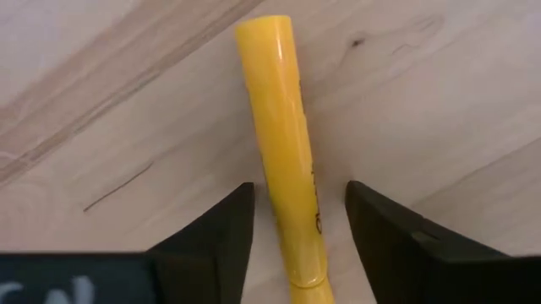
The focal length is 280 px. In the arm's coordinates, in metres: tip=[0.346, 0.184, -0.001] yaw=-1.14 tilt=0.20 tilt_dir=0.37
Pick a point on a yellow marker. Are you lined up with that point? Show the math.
Yellow marker: pixel (265, 41)
Where the gripper would land: (295, 196)
Gap right in the image ≈ -0.012 m
Gap up in the image ≈ 0.054 m
Image right, in the arm's axes = (cos(yaw), sin(yaw)) = (cos(-1.14), sin(-1.14)) = (0.418, -0.909)
Image up, in the arm's axes = (-sin(yaw), cos(yaw)) = (0.909, 0.418)
Move = gap right * image right + gap up * image up = -0.012 * (0.418, -0.909) + 0.054 * (0.909, 0.418) = (0.044, 0.033) m
Target = tip + move = (0.346, 0.184) + (0.044, 0.033) = (0.390, 0.217) m
Length of the move = sqrt(0.044^2 + 0.033^2) = 0.055 m
Lined up (within 0.02 m)? 0.055 >= 0.02, so no
